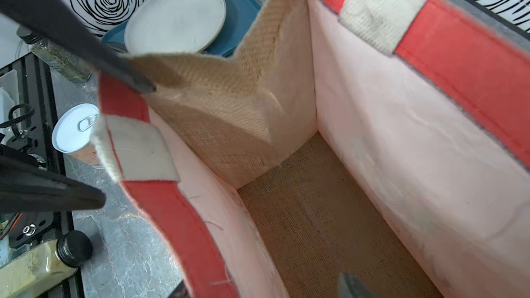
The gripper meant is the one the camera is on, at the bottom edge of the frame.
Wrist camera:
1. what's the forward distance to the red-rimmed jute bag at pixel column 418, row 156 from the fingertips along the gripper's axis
0.082 m.
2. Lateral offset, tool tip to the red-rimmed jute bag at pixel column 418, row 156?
0.099 m to the right.
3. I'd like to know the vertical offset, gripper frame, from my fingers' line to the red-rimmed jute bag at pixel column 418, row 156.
0.009 m up.
